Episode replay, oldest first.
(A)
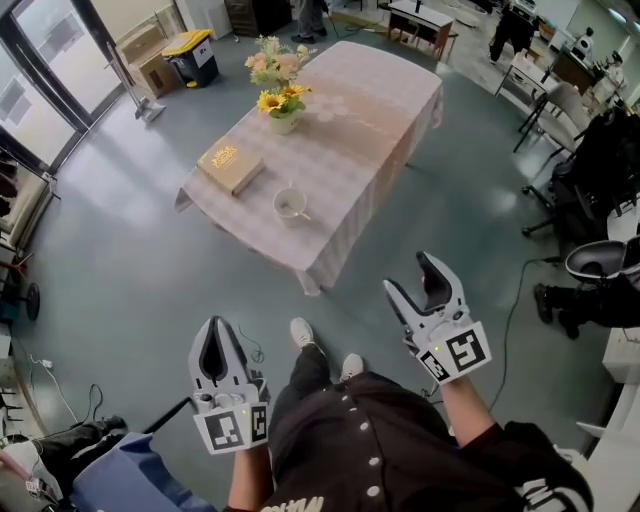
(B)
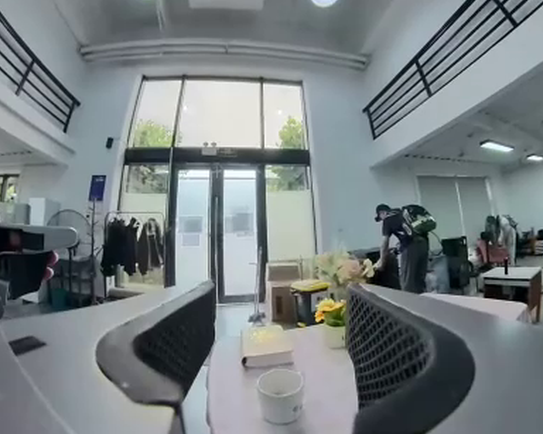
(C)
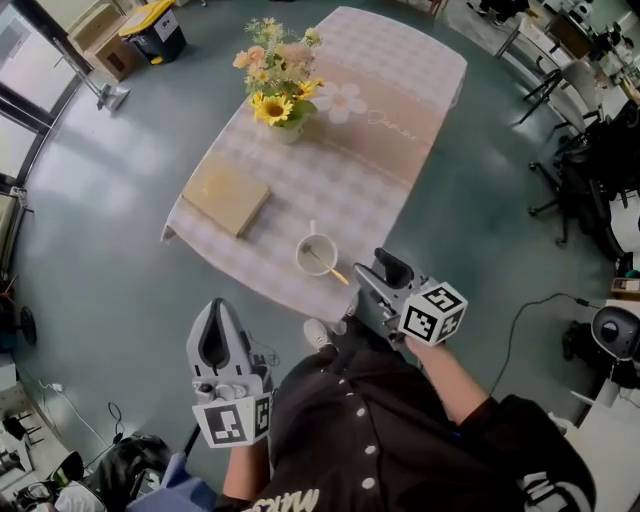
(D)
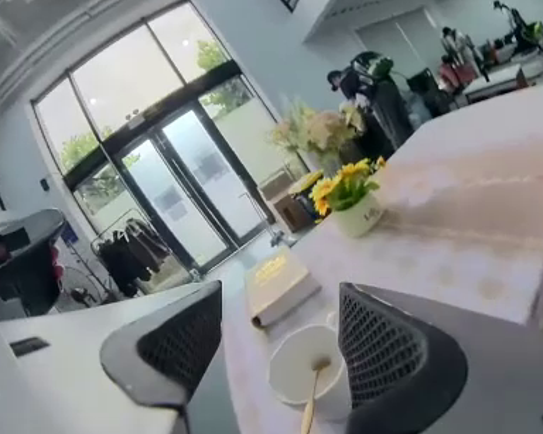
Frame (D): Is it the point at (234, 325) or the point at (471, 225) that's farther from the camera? The point at (234, 325)
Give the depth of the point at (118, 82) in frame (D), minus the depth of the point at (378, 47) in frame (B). -1.4 ft
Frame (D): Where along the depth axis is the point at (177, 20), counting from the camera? 8.6 ft
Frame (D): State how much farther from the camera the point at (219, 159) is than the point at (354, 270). 9.1 ft
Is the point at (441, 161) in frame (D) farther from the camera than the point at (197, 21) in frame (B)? No
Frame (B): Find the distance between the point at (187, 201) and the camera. 11.4 ft
